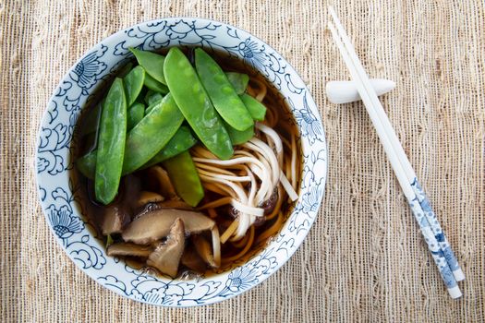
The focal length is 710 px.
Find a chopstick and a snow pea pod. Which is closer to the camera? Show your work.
Chopstick: at (400, 164), depth ≈ 53.4 cm
Snow pea pod: at (111, 143), depth ≈ 47.2 cm
Depths: 47.2 < 53.4
Closer: snow pea pod
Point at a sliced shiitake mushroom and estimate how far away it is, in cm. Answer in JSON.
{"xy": [163, 224], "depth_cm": 49.5}
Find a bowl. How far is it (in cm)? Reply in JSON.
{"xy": [66, 189], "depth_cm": 46.5}
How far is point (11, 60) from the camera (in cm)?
54.0
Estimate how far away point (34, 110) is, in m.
0.536
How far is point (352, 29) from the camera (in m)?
0.549
